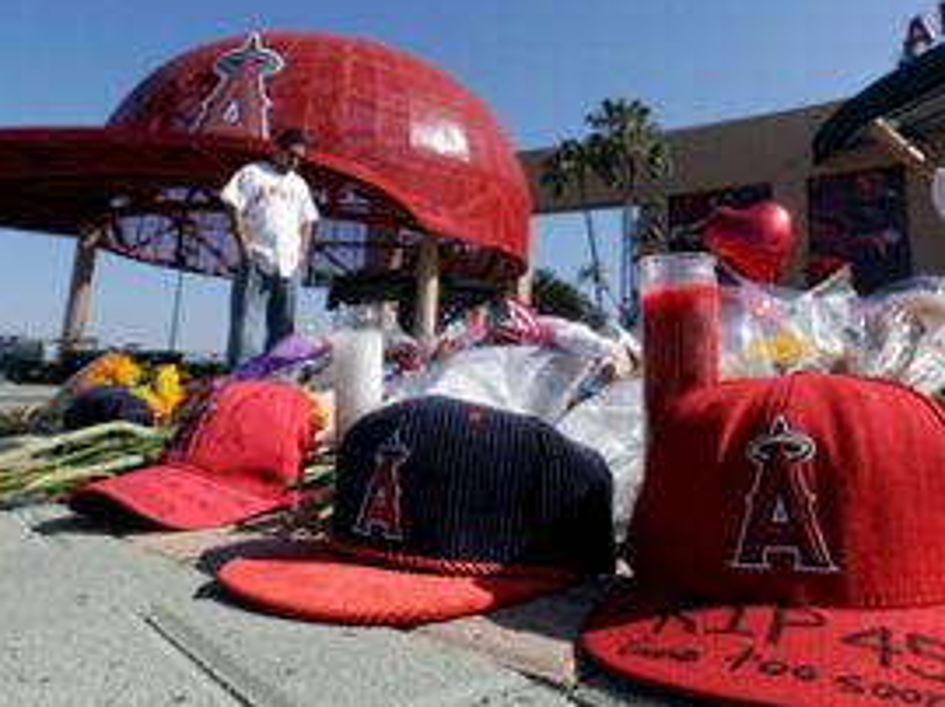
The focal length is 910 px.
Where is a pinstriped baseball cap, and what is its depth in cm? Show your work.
Location: (442, 519)
Opposite edges: (222, 582), (610, 474)
Apparent size = √((610 - 222)² + (582 - 474)²) = 403 px
True size ≈ 24.8 cm
Distance from the camera = focal length × true size / apparent size = 910 × 24.8 / 403 = 56.0 cm
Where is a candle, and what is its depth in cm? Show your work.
Location: (677, 323)
Opposite edges: (649, 428), (684, 253)
Apparent size = √((684 - 649)² + (428 - 253)²) = 178 px
True size ≈ 13.0 cm
Distance from the camera = focal length × true size / apparent size = 910 × 13.0 / 178 = 66.5 cm
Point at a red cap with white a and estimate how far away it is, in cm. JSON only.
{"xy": [817, 558], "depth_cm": 47.2}
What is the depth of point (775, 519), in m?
0.486
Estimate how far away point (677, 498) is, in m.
0.516
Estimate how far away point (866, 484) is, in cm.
48.7
